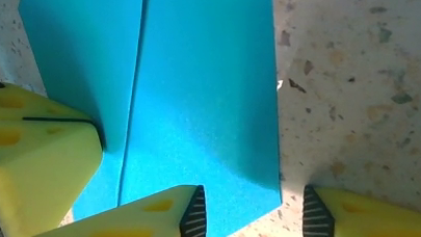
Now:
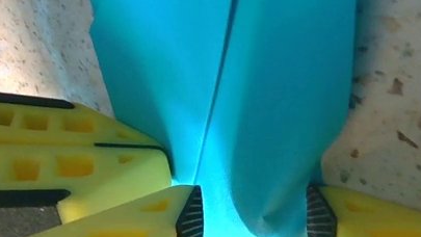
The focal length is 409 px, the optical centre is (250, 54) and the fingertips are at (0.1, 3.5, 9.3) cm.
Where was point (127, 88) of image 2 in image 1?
[58, 65]
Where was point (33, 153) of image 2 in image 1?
out of view
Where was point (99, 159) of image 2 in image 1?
[26, 131]
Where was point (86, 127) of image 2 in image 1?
[16, 103]
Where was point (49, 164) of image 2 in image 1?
out of view
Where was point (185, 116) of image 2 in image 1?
[112, 87]
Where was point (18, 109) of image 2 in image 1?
out of view
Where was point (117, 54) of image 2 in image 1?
[47, 31]
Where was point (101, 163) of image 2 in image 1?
[28, 134]
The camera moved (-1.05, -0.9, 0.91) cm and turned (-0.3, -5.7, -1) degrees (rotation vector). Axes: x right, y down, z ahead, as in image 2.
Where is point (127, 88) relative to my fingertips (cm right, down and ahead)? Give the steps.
Same point in image 1: (58, 65)
Lens distortion: small
Without the rotation = (58, 65) rotated by (0.3, 5.7, 1) degrees = (105, 60)
Parallax in y = 60 - 88 = -28 px
Pixels from centre = 60 - 54 = 6 px
Depth = (focal length · move down - pixels from centre · move ahead) / parallax = (409 · (-0.9) - 6 · 0.91) / (-28) = (-368.1 - 5.46) / (-28) = -373.56 / (-28) = 13.3 cm
Right of the camera = (x - centre x) · depth / focal length = (127 - 250) · 13.3 / 409 = -4.0 cm
Down from the camera = (y - centre y) · depth / focal length = (88 - 54) · 13.3 / 409 = 1.1 cm
Offset = (right, down, depth) - fingertips = (-4.0, 1.1, 13.3) - (0.1, 3.5, 9.3) = (-4.1, -2.4, 4.0) cm
Would closing now pinch that exact spot? no
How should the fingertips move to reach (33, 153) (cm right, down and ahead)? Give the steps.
Same point in image 1: out of view, so can't triangulate
Estimated depth ≈ 10.7 cm
Right of the camera = (x - centre x) · depth / focal length = (33 - 250) · 10.7 / 409 = -5.7 cm
Down from the camera = (y - centre y) · depth / focal length = (153 - 54) · 10.7 / 409 = 2.6 cm
Offset = (right, down, depth) - fingertips = (-5.7, 2.6, 10.7) - (0.1, 3.5, 9.3) = (-5.8, -0.9, 1.4) cm
Would closing now pinch that exact spot? no
